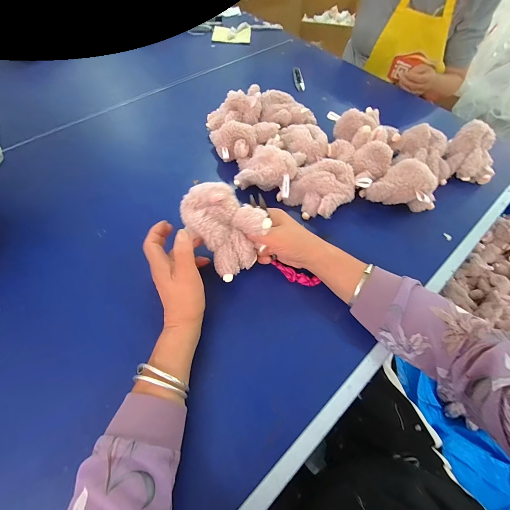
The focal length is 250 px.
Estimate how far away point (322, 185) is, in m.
0.410
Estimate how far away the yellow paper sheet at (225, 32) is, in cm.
80.5
